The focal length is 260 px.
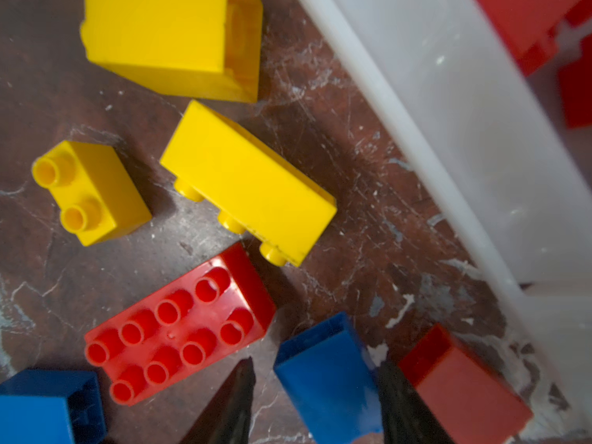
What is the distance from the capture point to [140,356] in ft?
0.34

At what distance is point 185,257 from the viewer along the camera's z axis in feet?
0.38

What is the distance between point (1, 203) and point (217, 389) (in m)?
0.12

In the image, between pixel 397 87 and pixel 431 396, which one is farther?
pixel 431 396

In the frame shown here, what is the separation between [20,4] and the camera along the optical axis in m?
0.11

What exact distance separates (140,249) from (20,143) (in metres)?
0.07

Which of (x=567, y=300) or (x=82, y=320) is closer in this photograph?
(x=567, y=300)

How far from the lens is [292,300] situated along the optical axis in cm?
11.2

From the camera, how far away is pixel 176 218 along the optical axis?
11.4cm

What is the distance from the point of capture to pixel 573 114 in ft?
0.26

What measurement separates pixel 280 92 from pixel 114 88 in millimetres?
66

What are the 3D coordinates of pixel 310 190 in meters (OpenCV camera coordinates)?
(0.004, -0.008, 0.072)

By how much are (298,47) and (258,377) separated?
0.13 meters

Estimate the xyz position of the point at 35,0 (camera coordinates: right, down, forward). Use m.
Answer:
(-0.099, -0.080, 0.108)

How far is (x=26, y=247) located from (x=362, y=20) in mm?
160

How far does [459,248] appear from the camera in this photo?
3.86 inches

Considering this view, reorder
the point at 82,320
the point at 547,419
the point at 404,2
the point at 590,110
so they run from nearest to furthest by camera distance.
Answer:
1. the point at 404,2
2. the point at 590,110
3. the point at 547,419
4. the point at 82,320

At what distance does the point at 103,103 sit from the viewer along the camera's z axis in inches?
4.35

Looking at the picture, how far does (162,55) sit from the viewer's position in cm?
7.2

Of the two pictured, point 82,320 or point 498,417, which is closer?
point 498,417

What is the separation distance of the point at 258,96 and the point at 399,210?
67mm

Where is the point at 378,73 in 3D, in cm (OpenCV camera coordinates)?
(2.0, -3.4, 6.2)

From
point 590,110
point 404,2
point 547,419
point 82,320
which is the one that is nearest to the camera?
point 404,2
